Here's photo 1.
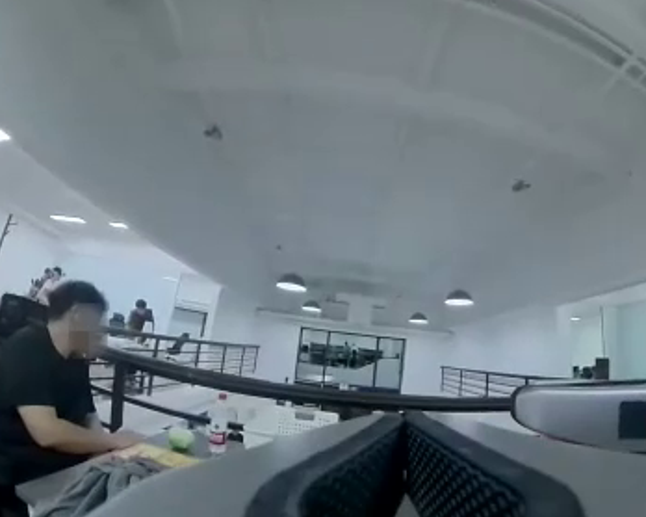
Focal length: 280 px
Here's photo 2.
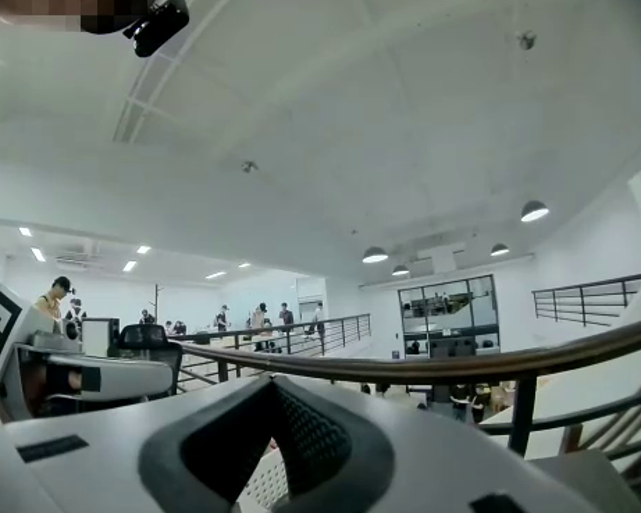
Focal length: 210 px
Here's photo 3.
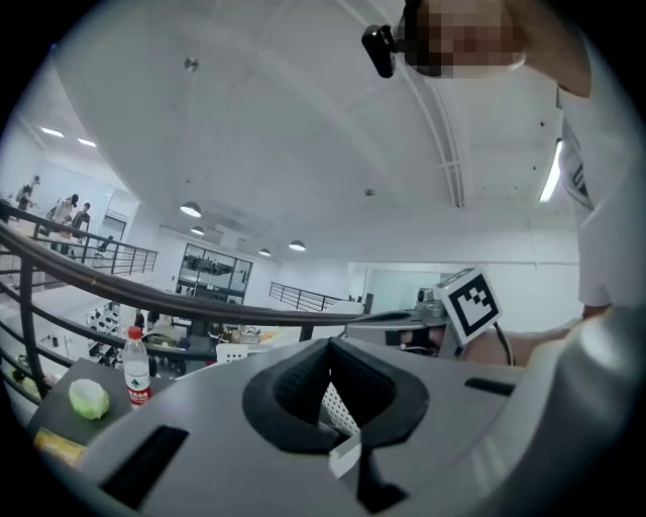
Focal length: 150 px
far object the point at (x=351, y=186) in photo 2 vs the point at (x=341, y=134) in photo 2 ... the point at (x=351, y=186) in photo 2
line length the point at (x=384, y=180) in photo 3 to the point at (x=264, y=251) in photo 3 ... 5.19 m
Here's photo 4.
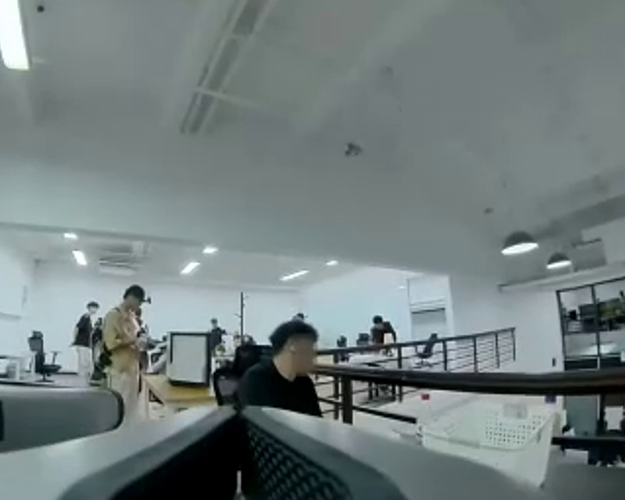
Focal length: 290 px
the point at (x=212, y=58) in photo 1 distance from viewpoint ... 2.45 m
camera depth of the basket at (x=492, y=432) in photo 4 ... 0.79 m
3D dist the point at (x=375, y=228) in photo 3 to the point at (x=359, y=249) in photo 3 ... 0.74 m
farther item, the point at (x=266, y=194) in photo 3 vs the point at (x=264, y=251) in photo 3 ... the point at (x=264, y=251) in photo 3
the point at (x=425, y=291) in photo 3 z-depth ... 0.19 m
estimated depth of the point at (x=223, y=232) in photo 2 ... 2.89 m
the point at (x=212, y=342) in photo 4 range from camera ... 2.24 m
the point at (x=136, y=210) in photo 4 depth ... 2.46 m
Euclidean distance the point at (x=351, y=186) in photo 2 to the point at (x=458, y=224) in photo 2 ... 3.43 m
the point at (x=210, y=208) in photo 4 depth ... 2.91 m
